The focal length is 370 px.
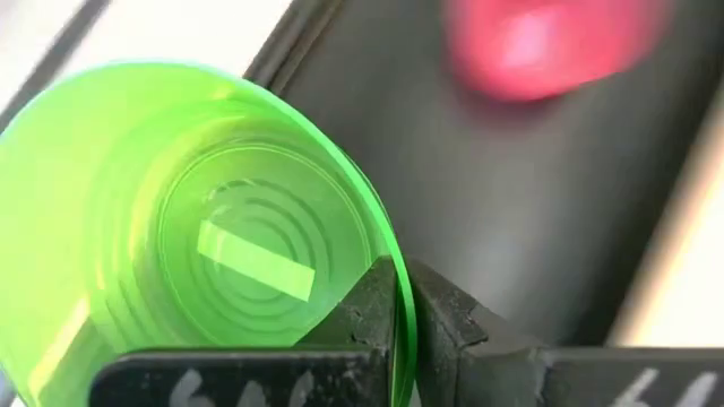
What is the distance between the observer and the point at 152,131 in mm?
124

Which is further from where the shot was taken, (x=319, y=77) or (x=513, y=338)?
(x=319, y=77)

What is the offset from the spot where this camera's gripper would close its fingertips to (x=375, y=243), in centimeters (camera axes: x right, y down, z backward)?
(-0.7, -0.6, -2.6)

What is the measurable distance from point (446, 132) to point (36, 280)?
243 mm

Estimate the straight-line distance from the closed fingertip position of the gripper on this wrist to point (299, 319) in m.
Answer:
0.06

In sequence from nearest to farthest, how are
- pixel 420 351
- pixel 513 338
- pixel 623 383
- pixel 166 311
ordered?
pixel 623 383 < pixel 513 338 < pixel 420 351 < pixel 166 311

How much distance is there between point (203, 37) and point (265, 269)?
23.7cm

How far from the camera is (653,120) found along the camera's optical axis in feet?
0.87

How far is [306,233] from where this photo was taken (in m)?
0.14

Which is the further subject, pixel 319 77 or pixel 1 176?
pixel 319 77

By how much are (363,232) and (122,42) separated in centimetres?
29.3

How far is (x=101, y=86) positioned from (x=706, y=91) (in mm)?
356

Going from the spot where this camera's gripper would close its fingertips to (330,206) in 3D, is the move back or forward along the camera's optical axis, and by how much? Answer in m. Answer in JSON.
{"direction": "forward", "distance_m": 0.027}

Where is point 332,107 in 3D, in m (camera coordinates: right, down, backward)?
(-0.026, -0.076, -0.281)

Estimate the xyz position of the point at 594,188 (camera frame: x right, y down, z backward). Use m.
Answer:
(0.166, -0.014, -0.263)

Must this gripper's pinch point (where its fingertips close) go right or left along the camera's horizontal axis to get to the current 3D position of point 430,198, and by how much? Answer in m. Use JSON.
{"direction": "right", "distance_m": 0.038}

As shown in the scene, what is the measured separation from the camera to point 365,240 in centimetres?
13.6

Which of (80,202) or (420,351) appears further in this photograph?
(80,202)

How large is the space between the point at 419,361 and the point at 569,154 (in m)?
0.24

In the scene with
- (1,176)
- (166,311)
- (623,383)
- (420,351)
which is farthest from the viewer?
(166,311)

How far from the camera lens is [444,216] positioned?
0.876 feet

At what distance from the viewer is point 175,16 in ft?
0.97

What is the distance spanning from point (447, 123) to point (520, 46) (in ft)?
0.27

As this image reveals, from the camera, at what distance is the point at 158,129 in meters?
0.12

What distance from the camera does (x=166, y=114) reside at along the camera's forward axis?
0.12 m

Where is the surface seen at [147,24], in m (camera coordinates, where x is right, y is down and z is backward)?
(-0.179, -0.150, -0.297)

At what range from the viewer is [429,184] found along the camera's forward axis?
270mm
